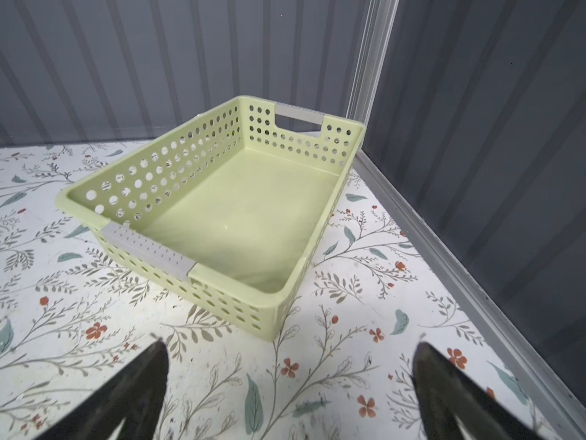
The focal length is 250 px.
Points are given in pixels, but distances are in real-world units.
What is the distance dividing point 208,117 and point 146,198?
13.2cm

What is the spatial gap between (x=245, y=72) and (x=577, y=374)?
0.570 m

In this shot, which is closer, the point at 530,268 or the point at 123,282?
the point at 123,282

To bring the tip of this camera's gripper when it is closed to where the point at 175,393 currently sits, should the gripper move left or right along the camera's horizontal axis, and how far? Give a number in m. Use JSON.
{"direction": "left", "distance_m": 0.085}

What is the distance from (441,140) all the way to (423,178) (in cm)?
6.4

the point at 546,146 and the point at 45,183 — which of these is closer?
the point at 546,146

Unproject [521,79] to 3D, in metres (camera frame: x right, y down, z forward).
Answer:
(0.235, -0.136, 0.251)

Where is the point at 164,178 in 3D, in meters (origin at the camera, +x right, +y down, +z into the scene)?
(-0.155, -0.048, 0.296)

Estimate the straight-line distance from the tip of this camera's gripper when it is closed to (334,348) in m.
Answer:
0.136

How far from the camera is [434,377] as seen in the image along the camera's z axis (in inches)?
3.30

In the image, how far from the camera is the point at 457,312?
0.809 feet

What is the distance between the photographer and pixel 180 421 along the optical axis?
17.4cm

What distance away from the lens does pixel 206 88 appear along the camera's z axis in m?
0.447

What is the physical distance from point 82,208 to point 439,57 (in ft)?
1.470

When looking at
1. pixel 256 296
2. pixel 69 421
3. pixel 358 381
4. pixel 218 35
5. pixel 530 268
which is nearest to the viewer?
pixel 69 421

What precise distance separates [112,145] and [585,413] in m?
0.651

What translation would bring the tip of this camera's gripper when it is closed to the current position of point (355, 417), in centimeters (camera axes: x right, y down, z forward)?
(4.7, 8.6, 8.7)

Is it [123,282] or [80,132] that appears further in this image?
[80,132]

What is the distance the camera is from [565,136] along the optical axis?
8.80 inches

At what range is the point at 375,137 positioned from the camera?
51.2cm

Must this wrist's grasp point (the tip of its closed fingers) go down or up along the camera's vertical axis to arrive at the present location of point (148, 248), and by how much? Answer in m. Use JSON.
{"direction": "up", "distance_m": 0.030}

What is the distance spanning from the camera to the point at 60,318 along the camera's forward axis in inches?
8.48

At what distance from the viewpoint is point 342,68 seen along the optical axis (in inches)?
19.11

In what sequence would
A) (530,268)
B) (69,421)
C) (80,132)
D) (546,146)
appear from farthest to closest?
(80,132) > (530,268) > (546,146) > (69,421)

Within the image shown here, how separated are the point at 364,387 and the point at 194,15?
50.6 cm

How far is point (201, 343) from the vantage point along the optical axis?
0.210 meters

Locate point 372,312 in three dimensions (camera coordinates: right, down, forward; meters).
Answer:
(0.076, 0.083, 0.240)
